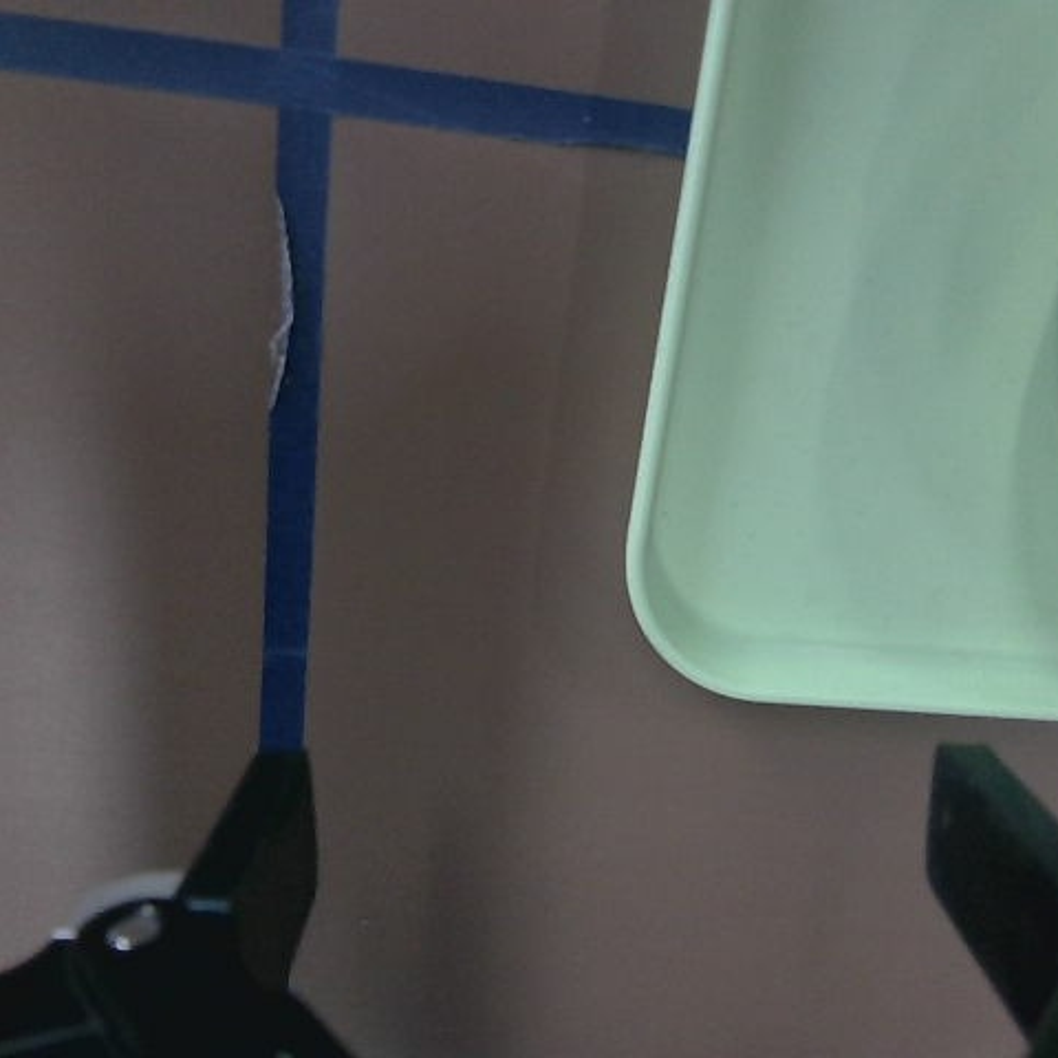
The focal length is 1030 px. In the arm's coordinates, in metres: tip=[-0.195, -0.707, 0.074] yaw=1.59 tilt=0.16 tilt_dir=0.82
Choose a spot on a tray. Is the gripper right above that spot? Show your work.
Tray: at (851, 519)
Spot straight below the gripper: (564, 593)
Gap right in the image ≈ 0.064 m
Gap up in the image ≈ 0.015 m
Image right, in the arm's axes = (cos(yaw), sin(yaw)) = (cos(1.59), sin(1.59)) = (-0.019, 1.000)
Image up, in the arm's axes = (-sin(yaw), cos(yaw)) = (-1.000, -0.019)
Move = gap right × image right + gap up × image up = 0.064 × (-0.019, 1.000) + 0.015 × (-1.000, -0.019) = (-0.016, 0.064) m
Goal = tip + move = (-0.195, -0.707) + (-0.016, 0.064) = (-0.211, -0.643) m
Distance to move = √((-0.016)² + 0.064²) = 0.066 m
Lined up (within 0.02 m)? 0.066 ≥ 0.02, so no
